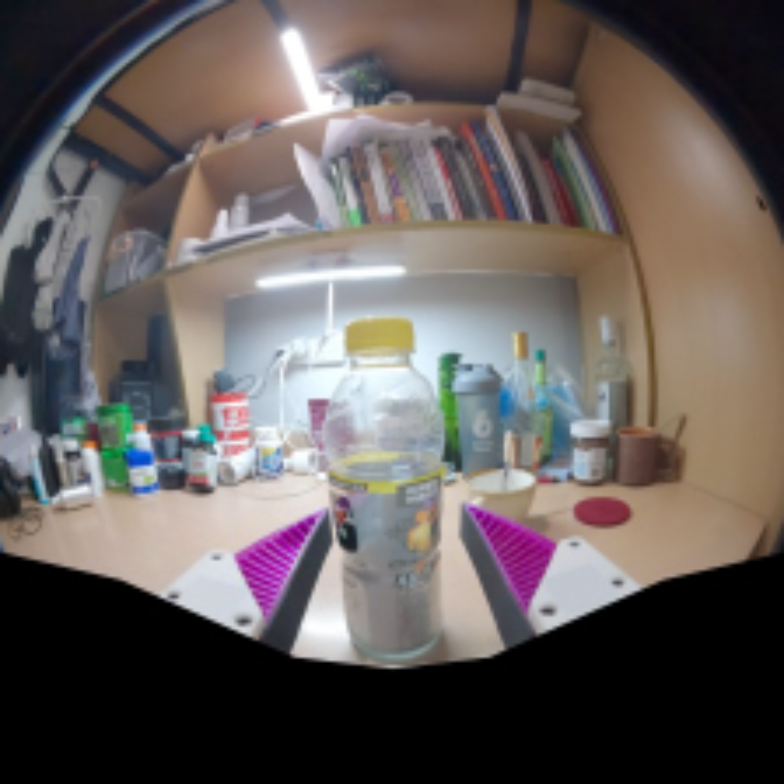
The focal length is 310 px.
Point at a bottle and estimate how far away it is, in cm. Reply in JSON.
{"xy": [383, 491], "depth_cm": 14.5}
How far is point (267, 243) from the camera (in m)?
0.48
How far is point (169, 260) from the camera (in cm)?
50.9
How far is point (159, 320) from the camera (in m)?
0.82
